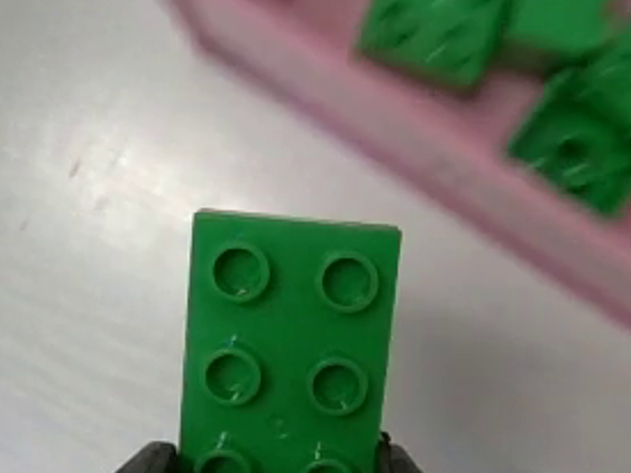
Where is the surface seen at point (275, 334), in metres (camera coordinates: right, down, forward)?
(-0.006, 0.015, 0.135)

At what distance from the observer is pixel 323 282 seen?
0.14m

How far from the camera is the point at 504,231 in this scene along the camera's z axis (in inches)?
9.28

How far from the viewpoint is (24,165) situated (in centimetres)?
24.8

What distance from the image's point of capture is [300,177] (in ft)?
0.81

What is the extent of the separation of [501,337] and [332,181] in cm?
6.3

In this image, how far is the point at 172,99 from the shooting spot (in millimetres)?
249

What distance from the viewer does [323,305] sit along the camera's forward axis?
0.442ft

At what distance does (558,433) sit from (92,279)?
0.442 feet

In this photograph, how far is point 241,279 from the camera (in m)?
0.14

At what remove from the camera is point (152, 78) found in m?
0.25

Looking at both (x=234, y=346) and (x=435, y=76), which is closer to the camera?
(x=234, y=346)

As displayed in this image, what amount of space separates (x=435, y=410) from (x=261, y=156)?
84 mm

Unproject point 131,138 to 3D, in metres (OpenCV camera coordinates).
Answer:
(-0.050, -0.026, 0.248)

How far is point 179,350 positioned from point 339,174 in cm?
6.5

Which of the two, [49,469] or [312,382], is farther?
[49,469]

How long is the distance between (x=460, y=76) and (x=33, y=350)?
0.442 feet

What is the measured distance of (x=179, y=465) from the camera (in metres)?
0.14

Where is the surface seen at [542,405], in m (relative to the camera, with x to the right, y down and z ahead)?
(0.062, 0.047, 0.243)

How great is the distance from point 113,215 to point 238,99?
0.05m

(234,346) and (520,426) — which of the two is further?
(520,426)
